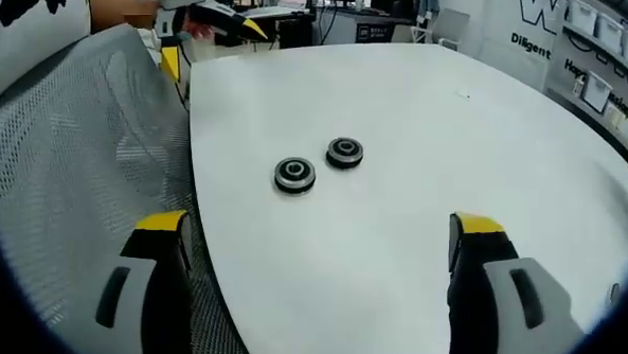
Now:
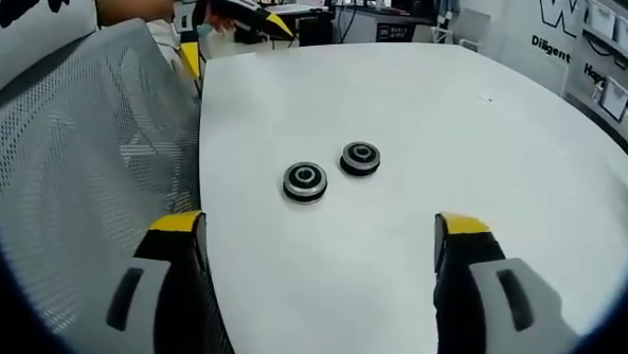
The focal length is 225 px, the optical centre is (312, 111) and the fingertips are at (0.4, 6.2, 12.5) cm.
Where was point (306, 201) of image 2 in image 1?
[296, 193]
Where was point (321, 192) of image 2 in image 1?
[310, 184]
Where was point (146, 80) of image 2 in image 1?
[134, 83]
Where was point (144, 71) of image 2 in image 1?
[132, 75]
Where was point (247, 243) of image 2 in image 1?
[243, 235]
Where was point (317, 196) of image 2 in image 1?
[306, 188]
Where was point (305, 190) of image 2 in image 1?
[295, 182]
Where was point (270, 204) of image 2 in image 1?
[262, 196]
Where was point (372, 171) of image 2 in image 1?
[356, 163]
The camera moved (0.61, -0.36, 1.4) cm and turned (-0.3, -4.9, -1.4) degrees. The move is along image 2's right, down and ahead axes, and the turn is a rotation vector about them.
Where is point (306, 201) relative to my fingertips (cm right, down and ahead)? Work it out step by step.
Same point in image 1: (296, 193)
Lens distortion: small
With the camera's turn undone = (296, 193) rotated by (0.3, 4.9, 1.4) degrees = (313, 191)
Shift in y = 191 - 201 = -10 px
Pixels from centre = 191 - 111 = 80 px
Depth = (focal length × move down - pixels from centre × move ahead) / shift = (225 × (-0.36) - 80 × 1.4) / (-10) = (-81 - 112) / (-10) = -193 / (-10) = 19.3 cm
Right of the camera ≈ -0.6 cm
Down from the camera ≈ 8.2 cm
Offset = (right, down, depth) - fingertips = (-0.6, 8.2, 19.3) - (0.4, 6.2, 12.5) = (-1.0, 2.0, 6.8) cm
Would closing now pinch that exact spot? no
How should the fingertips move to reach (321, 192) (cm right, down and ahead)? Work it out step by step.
Same point in image 1: (310, 184)
Lens distortion: small
With the camera's turn undone = (310, 184) rotated by (0.3, 4.9, 1.4) degrees = (327, 183)
Shift in y = 183 - 192 = -9 px, too small to triangulate
Estimated depth ≈ 20.6 cm
Right of the camera ≈ 0.8 cm
Down from the camera ≈ 7.7 cm
Offset = (right, down, depth) - fingertips = (0.8, 7.7, 20.6) - (0.4, 6.2, 12.5) = (0.4, 1.5, 8.1) cm
Would closing now pinch that exact spot? no
